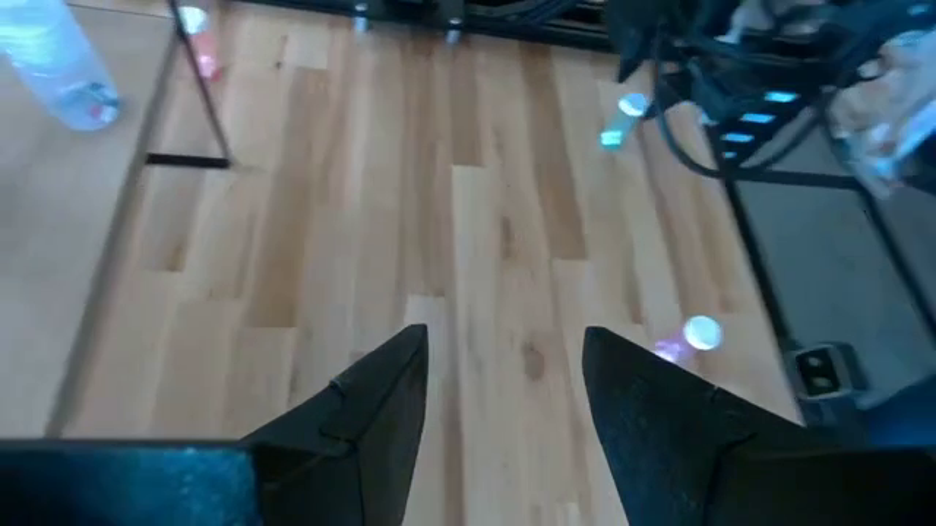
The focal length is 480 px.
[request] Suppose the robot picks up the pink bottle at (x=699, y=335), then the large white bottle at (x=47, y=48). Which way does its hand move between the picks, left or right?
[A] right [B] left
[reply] [B]
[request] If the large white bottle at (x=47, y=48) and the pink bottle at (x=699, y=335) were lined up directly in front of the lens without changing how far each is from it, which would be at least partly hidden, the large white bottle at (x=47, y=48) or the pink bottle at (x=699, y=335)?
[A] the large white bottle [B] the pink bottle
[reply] [B]
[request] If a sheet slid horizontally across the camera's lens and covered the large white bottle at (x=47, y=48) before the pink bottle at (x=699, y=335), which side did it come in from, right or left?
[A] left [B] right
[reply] [A]
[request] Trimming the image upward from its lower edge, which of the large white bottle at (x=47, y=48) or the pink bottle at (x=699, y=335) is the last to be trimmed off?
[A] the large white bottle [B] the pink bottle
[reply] [A]
